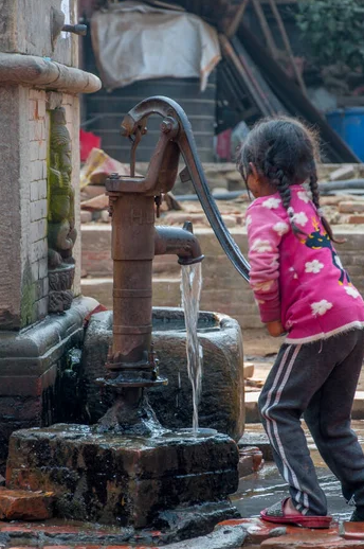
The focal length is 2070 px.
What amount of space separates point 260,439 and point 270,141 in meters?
3.60

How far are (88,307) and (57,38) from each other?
5.39ft

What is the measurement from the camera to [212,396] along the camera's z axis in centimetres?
946

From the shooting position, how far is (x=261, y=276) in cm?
716

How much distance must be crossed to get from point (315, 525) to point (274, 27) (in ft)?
97.4

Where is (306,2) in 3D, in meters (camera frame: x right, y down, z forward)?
(2.03, -4.42, 33.74)

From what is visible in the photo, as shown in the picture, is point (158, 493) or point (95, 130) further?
point (95, 130)

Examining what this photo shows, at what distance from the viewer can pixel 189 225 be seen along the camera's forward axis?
939 cm

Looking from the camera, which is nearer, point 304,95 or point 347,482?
point 347,482

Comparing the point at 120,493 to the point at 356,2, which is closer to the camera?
the point at 120,493

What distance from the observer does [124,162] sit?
31.8 m

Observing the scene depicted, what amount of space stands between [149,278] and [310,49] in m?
27.5

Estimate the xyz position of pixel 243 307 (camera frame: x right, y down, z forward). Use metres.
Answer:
(0.61, 0.33, 20.56)

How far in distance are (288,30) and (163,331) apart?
26582 mm

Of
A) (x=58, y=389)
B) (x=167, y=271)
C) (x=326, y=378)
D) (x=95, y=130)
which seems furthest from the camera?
(x=95, y=130)

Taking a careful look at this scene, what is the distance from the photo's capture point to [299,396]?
7340mm

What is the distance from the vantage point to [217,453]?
8.09m

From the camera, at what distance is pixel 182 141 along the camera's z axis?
825 cm

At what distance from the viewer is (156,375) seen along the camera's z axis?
8.49 meters

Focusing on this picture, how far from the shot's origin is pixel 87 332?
978 centimetres

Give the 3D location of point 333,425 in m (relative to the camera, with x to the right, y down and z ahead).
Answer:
(0.55, 0.55, 7.52)

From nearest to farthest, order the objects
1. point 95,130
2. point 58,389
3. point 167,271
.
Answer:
point 58,389, point 167,271, point 95,130

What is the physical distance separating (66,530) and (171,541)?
41 centimetres
